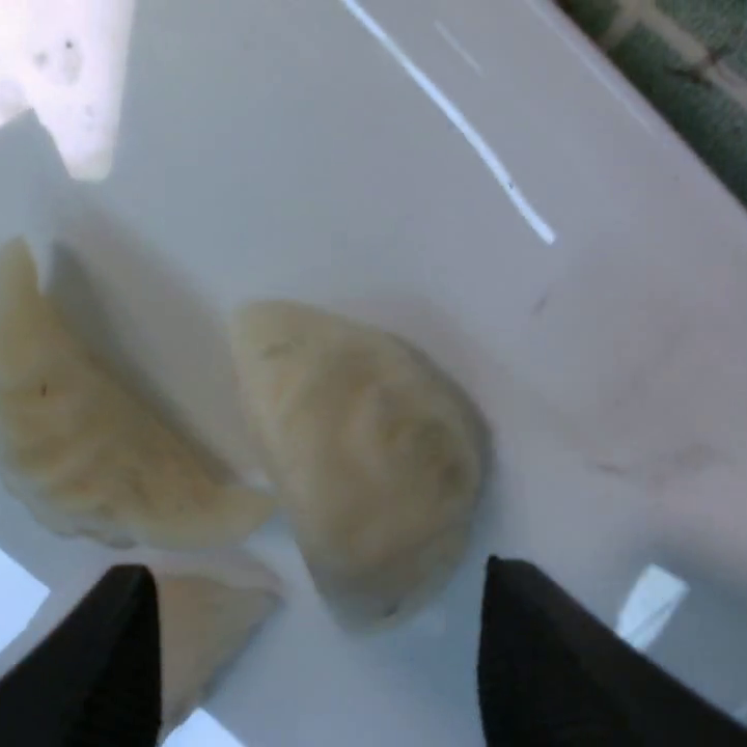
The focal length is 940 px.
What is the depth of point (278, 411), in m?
0.15
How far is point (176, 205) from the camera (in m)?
0.15
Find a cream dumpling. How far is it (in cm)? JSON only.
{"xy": [368, 445], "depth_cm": 14.1}
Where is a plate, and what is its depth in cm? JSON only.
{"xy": [533, 156], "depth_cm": 12.9}
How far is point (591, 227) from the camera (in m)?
0.13
